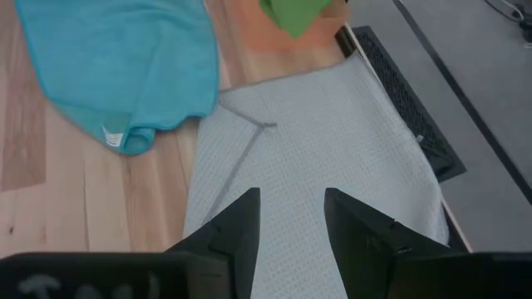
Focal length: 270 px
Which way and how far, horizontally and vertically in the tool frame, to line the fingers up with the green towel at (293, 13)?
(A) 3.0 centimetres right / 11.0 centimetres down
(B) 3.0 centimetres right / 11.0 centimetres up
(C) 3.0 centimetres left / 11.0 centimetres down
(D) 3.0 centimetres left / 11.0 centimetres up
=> B
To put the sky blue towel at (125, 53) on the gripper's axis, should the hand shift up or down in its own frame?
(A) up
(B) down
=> A
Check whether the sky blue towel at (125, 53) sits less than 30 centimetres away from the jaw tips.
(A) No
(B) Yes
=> A
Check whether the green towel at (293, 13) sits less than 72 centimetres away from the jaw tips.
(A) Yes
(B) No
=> A
